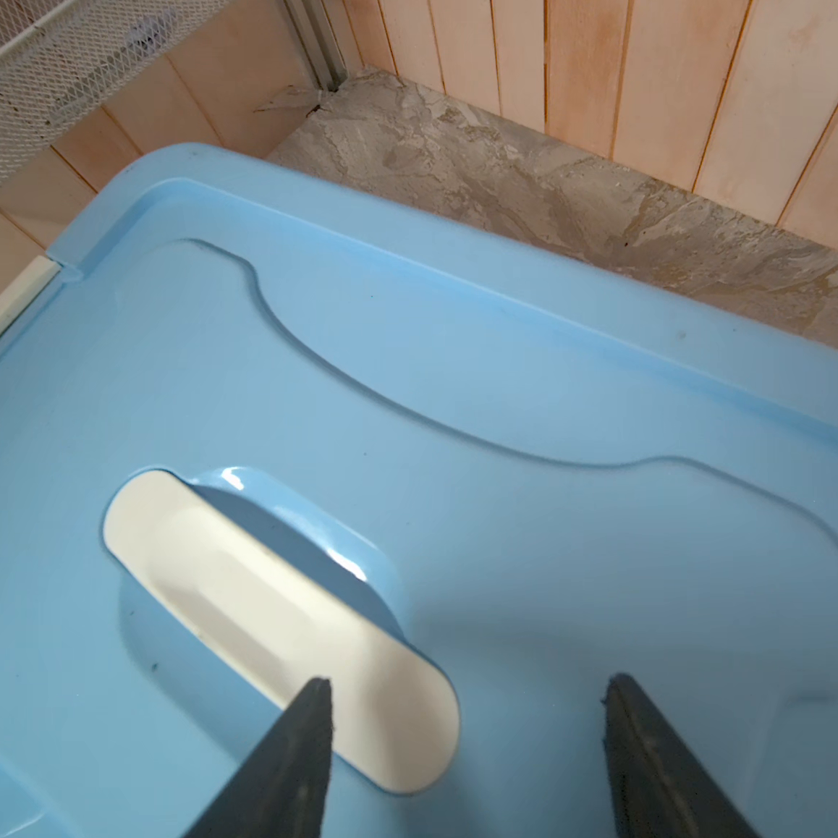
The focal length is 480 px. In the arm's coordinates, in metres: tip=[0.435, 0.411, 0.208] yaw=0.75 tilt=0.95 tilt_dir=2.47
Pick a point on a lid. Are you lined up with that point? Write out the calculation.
Lid: pixel (605, 480)
Going straight down, the gripper lands at: (472, 700)
Error right in the picture ≈ 0.033 m
Error up in the picture ≈ 0.044 m
Picture right, in the arm's axes = (cos(yaw), sin(yaw)) = (cos(0.75), sin(0.75)) = (0.732, 0.682)
Picture up, in the arm's axes = (-sin(yaw), cos(yaw)) = (-0.682, 0.732)
Move = error right * picture right + error up * picture up = 0.033 * (0.732, 0.682) + 0.044 * (-0.682, 0.732) = (-0.006, 0.055) m
New position = tip + move = (0.435, 0.411) + (-0.006, 0.055) = (0.429, 0.466) m
Length of the move = sqrt((-0.006)^2 + 0.055^2) = 0.055 m
Lined up (within 0.02 m)? 0.055 >= 0.02, so no
